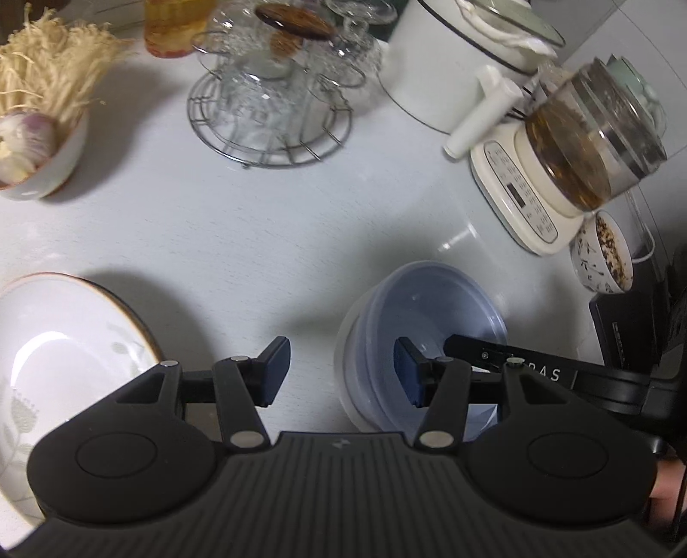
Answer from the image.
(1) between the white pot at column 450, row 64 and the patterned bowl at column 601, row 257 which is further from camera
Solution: The patterned bowl.
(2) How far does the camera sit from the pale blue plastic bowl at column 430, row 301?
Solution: Approximately 20.2 cm.
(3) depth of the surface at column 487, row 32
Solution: Approximately 21.8 cm.
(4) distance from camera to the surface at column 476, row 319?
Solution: Approximately 19.9 cm.
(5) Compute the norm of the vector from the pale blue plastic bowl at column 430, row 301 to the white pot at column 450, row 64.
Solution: Approximately 24.7 cm.
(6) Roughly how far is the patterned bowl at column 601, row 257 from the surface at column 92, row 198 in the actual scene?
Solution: Approximately 55.4 cm.
